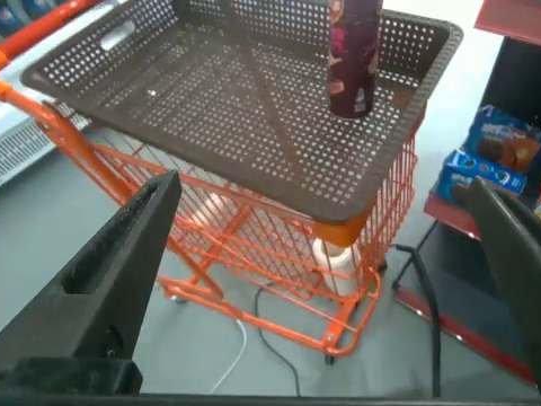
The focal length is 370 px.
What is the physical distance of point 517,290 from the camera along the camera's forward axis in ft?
0.304

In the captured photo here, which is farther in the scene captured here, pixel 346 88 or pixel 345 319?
pixel 345 319

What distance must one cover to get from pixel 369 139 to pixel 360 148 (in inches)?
0.79

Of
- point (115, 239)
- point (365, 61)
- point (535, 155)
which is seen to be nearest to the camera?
point (115, 239)

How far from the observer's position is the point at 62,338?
2.74 inches

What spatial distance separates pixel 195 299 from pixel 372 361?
58.4cm

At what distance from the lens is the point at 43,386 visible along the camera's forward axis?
6.3 centimetres

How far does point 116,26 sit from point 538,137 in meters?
0.782

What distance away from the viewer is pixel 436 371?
96.8 centimetres

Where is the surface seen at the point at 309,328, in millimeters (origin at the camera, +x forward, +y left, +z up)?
(1124, -120, -388)

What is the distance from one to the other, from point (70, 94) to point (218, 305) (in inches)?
31.25

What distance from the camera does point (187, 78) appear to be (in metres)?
0.629

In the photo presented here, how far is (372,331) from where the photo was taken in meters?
1.092

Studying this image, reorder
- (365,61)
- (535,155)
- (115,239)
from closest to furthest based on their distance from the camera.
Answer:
(115,239) → (365,61) → (535,155)

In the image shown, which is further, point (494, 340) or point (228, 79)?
point (494, 340)

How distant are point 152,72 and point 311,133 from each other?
0.314 m

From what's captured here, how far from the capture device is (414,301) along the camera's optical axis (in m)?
1.090

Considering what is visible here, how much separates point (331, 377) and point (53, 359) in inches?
43.87

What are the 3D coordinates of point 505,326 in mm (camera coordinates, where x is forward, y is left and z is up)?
(988, -663, -349)

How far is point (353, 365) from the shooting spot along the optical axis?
3.451 feet

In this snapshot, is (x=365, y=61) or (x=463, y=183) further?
(x=463, y=183)

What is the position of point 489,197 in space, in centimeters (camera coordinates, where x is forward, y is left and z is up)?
(10.8, -6.7, 0.2)

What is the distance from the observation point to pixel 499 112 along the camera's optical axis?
712mm
